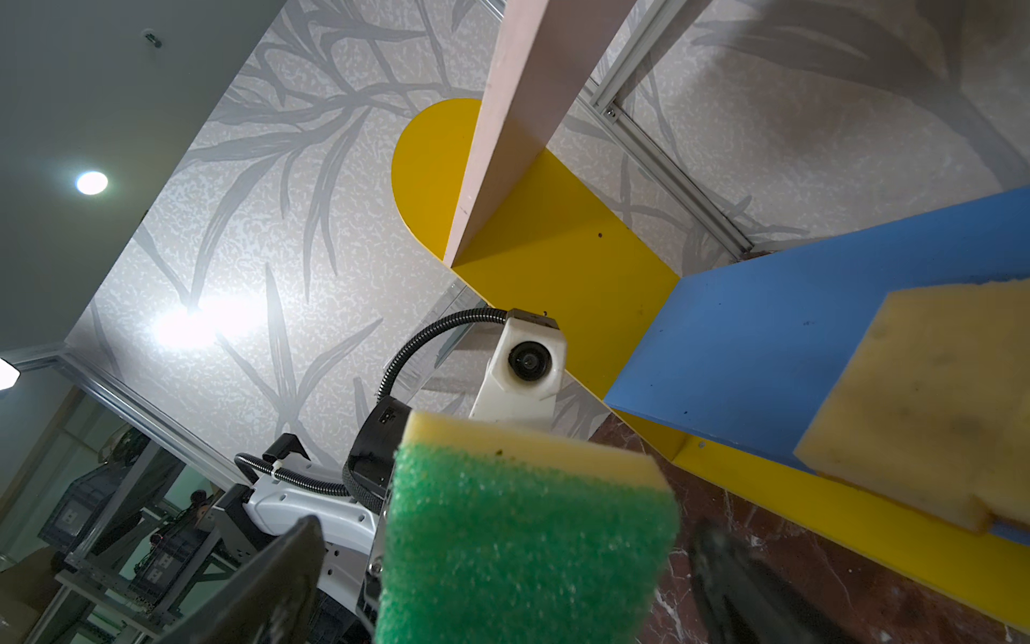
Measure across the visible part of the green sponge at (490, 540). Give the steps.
Physical size ≈ 6.7 cm
Edge pixels: (387, 526), (664, 566)
Size in pixels = √((664 − 387)² + (566 − 526)²) = 280 px
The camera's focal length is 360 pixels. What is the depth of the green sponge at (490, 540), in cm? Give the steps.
Depth = focal length × physical size / size in pixels = 360 × 6.7 / 280 = 8.6 cm
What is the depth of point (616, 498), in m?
0.086
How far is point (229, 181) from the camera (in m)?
0.700
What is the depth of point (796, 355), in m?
0.277
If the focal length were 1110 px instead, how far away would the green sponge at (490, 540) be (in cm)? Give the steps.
Depth = focal length × physical size / size in pixels = 1110 × 6.7 / 280 = 26.6 cm
